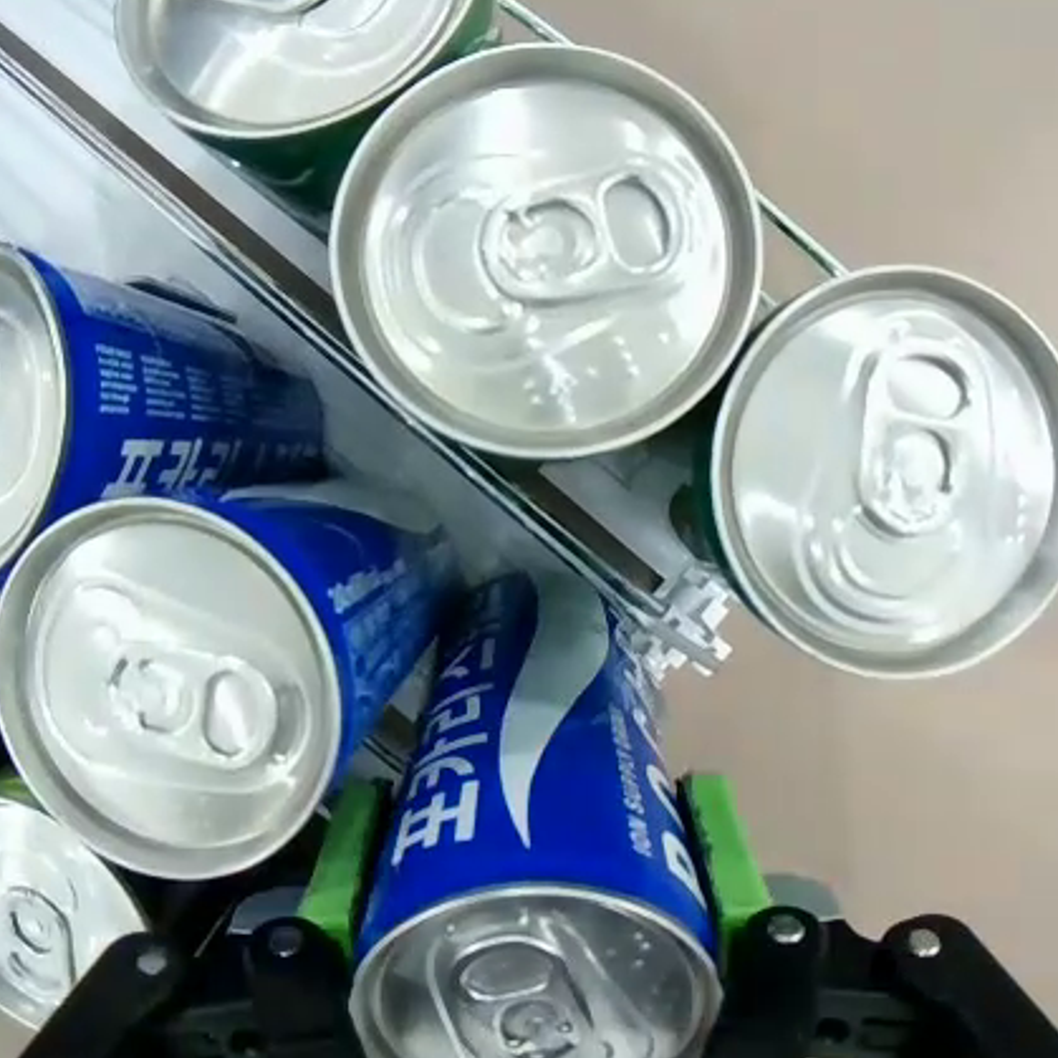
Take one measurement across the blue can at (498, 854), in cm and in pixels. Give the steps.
Actual span ~ 4.3 cm
Endpoints: (377, 854), (690, 854)
Apparent span = 690 - 377 = 313 px
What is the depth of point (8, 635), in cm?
10.5
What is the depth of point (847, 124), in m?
0.24
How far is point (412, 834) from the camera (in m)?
0.12
